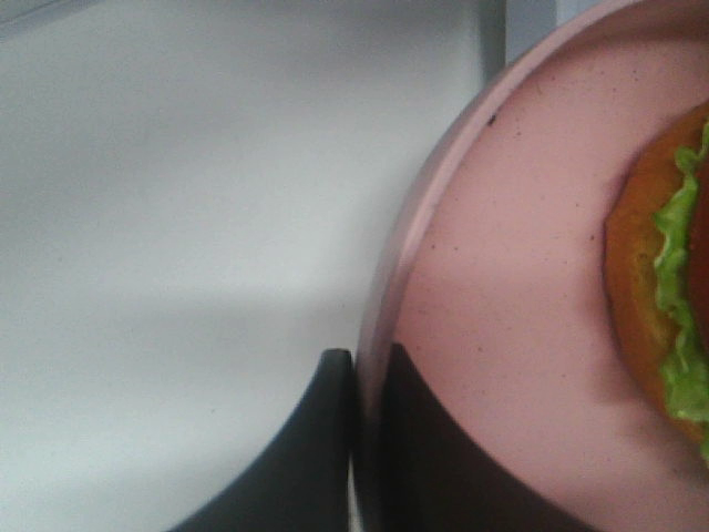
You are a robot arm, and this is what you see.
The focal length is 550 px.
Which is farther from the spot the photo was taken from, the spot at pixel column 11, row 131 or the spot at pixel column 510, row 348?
spot at pixel column 11, row 131
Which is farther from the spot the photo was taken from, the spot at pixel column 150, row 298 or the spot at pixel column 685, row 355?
spot at pixel column 150, row 298
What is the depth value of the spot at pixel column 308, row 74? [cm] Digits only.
19.1
